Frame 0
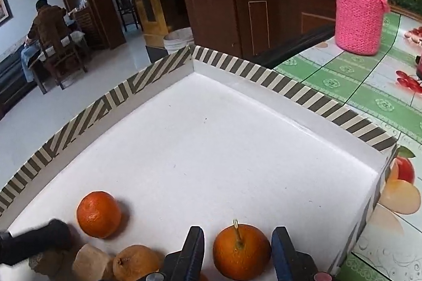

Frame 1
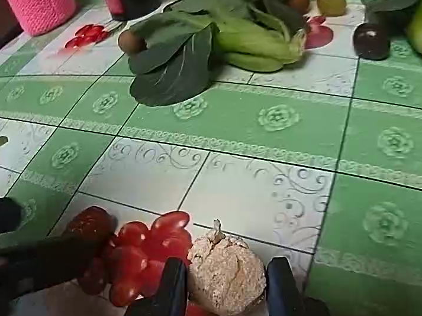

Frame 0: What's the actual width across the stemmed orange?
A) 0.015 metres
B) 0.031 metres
B) 0.031 metres
